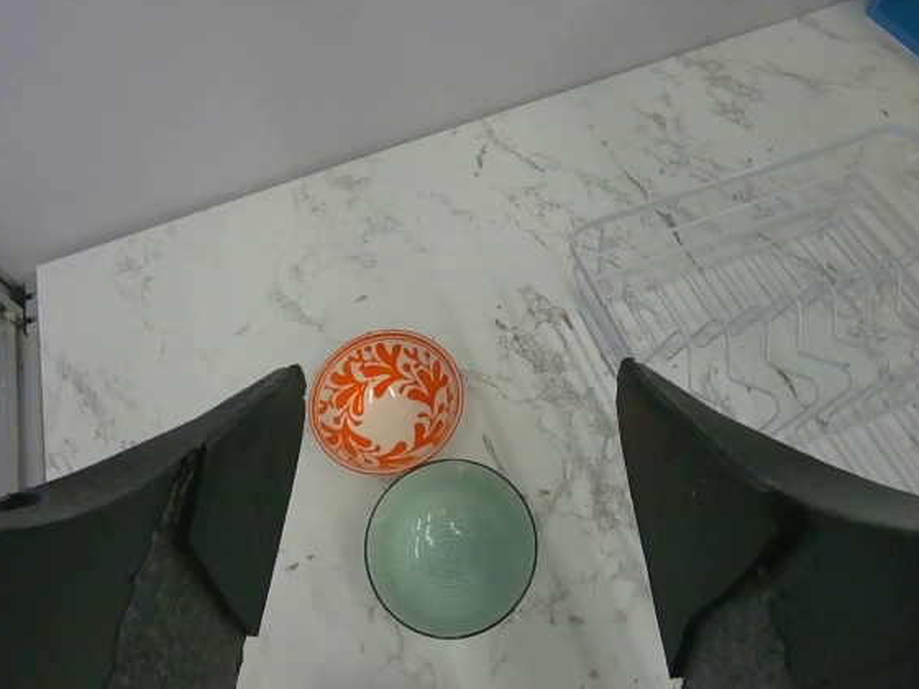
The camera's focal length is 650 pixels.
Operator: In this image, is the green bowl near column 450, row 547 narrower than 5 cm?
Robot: No
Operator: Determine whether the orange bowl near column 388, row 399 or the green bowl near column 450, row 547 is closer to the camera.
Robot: The green bowl
